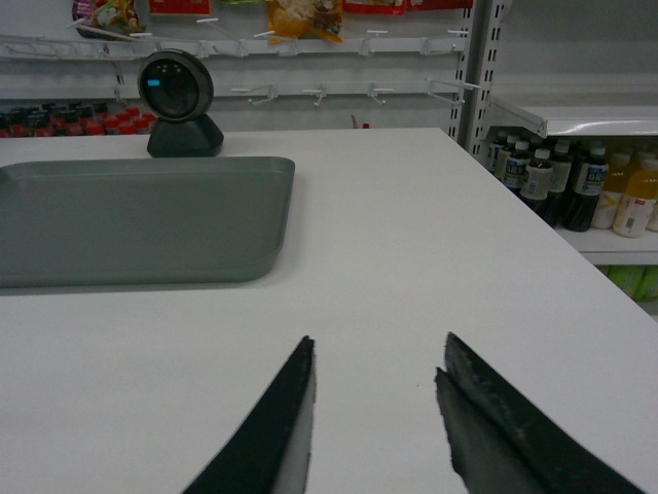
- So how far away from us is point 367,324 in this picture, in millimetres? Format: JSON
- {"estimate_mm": 263}
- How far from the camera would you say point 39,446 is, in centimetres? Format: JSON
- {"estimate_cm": 19.0}
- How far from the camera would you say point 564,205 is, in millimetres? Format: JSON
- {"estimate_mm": 1033}
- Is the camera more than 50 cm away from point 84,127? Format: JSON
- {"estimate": true}
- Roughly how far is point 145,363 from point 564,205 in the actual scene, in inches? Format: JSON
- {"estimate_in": 42.2}
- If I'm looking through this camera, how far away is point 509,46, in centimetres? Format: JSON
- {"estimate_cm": 105.8}
